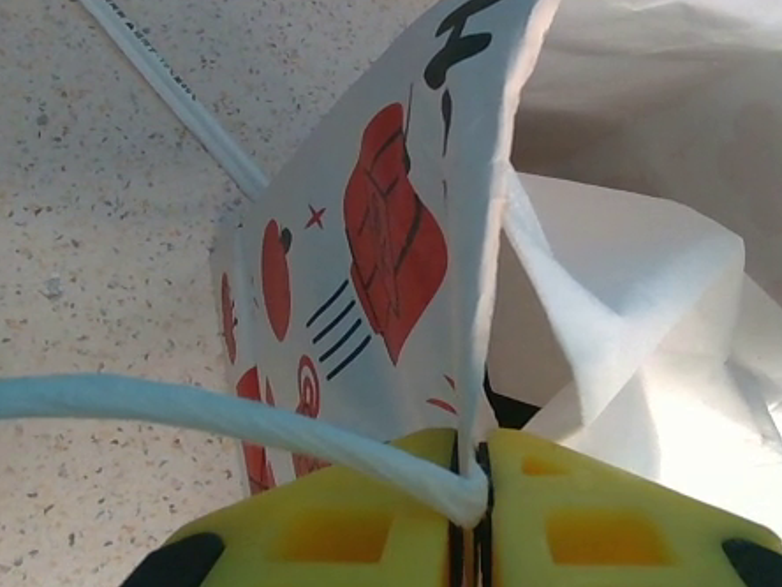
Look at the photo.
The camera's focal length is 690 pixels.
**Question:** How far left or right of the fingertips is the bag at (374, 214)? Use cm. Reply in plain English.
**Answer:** Centering the tool tip on the bag at (374, 214) calls for a sideways translation of 2.1 centimetres to the left.

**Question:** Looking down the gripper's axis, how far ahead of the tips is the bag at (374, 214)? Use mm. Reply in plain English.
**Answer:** Looking down the gripper's axis, the fingertips are behind the bag at (374, 214) by 62 millimetres.

